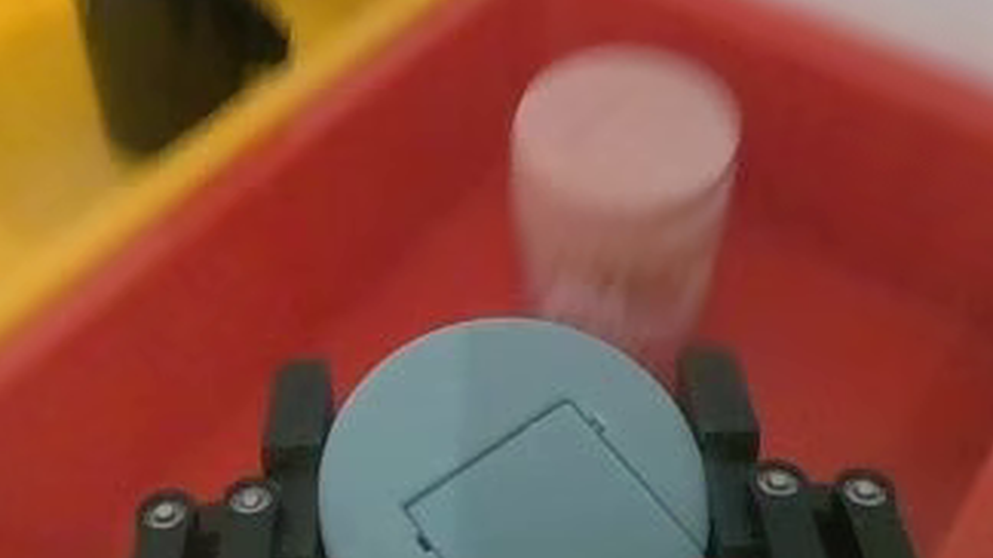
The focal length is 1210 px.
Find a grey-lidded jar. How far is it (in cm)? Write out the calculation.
Location: (513, 492)
Edge pixels: (319, 498), (704, 474)
Apparent size = sqrt((704 - 319)^2 + (498 - 474)^2) = 386 px
True size: about 4.6 cm
Depth = focal length * true size / apparent size = 1210 * 4.6 / 386 = 14.4 cm
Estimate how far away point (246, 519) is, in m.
0.140
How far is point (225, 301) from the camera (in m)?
0.284
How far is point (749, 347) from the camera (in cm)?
31.9
